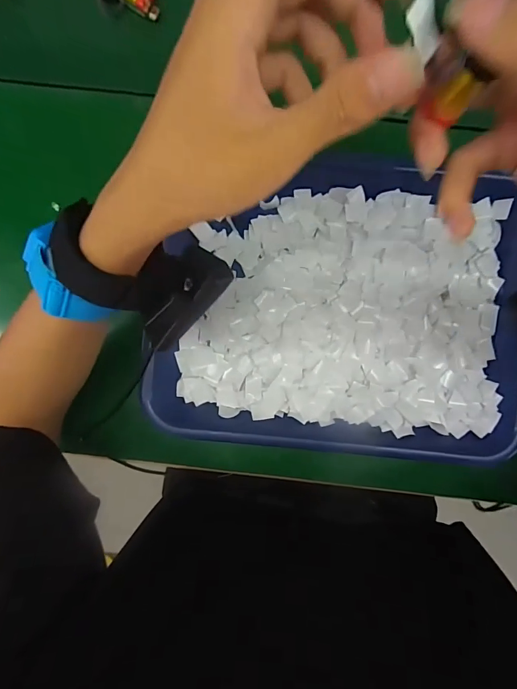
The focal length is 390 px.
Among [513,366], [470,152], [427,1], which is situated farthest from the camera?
[513,366]

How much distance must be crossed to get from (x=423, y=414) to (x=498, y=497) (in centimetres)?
11.0

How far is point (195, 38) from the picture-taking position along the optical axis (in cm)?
15.6

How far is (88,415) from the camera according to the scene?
1.092 ft

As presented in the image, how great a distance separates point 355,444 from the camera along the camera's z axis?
33.8 cm

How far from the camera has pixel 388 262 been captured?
0.341m

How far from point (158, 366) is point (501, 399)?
30.8 centimetres

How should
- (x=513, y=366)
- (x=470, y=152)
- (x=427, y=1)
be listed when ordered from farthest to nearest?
1. (x=513, y=366)
2. (x=470, y=152)
3. (x=427, y=1)

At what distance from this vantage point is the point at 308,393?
347 mm

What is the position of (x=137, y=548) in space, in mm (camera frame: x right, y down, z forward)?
(-99, 168, 312)

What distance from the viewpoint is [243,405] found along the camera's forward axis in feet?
1.147

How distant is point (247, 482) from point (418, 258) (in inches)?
10.37

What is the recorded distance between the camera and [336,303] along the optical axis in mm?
349

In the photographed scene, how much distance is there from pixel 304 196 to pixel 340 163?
0.134 ft

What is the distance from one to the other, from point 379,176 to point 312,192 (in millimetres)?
58

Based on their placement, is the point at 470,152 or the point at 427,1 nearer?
the point at 427,1

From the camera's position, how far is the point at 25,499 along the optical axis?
0.843 feet

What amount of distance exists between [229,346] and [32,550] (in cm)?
20.9

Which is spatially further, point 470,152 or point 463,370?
point 463,370

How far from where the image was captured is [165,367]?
34.9cm

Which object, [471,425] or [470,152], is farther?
[471,425]

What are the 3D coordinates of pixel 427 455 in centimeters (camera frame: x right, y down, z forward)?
(15.0, 9.8, 32.7)

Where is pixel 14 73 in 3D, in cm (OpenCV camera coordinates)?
(-24.6, -27.5, 42.5)
